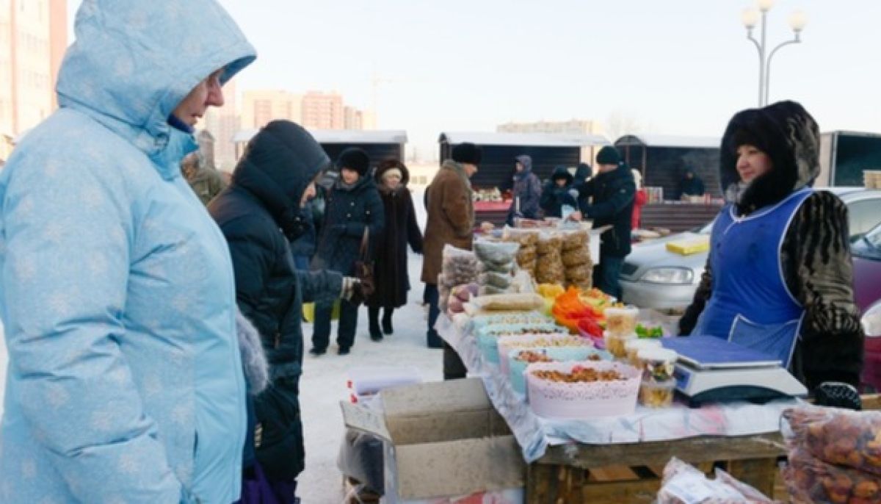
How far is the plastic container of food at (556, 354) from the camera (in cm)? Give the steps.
Endpoints: (513, 388), (604, 351)
Real span ≈ 35.8 cm
Apparent span = √((604 - 513)² + (388 - 351)²) = 98 px
Focal length ≈ 760 px
Depth = focal length × real span / apparent span = 760 × 35.8 / 98 = 277.6 cm
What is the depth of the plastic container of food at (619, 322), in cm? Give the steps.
Endpoints: (604, 316), (638, 316)
Real span ≈ 12.5 cm
Apparent span = 638 - 604 = 34 px
Depth = focal length × real span / apparent span = 760 × 12.5 / 34 = 279.4 cm
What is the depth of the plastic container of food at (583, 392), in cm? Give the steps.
Endpoints: (526, 387), (640, 387)
Real span ≈ 34.5 cm
Apparent span = 640 - 526 = 114 px
Depth = focal length × real span / apparent span = 760 × 34.5 / 114 = 230.0 cm
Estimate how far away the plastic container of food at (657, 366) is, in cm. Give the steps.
Endpoints: (637, 357), (676, 357)
Real span ≈ 12.4 cm
Apparent span = 676 - 637 = 39 px
Depth = focal length × real span / apparent span = 760 × 12.4 / 39 = 241.6 cm
